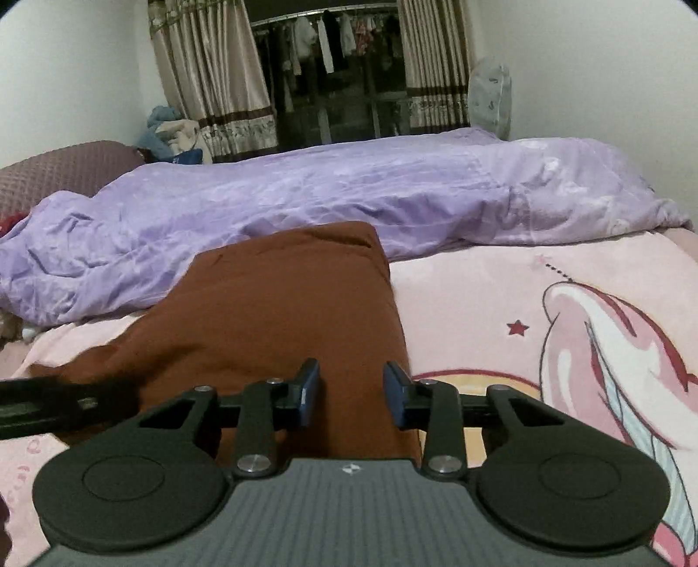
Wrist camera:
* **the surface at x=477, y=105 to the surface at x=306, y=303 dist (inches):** 98
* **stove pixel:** not in this picture
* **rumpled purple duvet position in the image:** x=349, y=187
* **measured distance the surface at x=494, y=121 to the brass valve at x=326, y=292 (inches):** brass valve not visible
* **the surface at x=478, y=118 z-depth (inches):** 81
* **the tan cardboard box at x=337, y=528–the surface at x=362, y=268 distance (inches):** no tan cardboard box in this image
